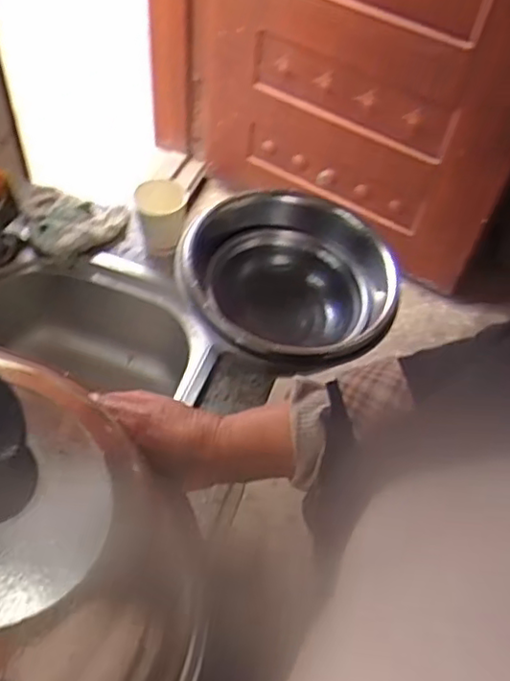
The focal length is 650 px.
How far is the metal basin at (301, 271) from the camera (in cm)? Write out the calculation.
Opposite edges: (176, 281), (401, 281)
True size ~ 28.1 cm
Size in pixels = 401 - 176 = 225 px
Distance from the camera = focal length * true size / size in pixels = 650 * 28.1 / 225 = 81.2 cm
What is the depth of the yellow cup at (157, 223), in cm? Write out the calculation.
Opposite edges: (160, 179), (160, 257)
True size ~ 10.9 cm
Size in pixels = 257 - 179 = 78 px
Distance from the camera = focal length * true size / size in pixels = 650 * 10.9 / 78 = 90.8 cm
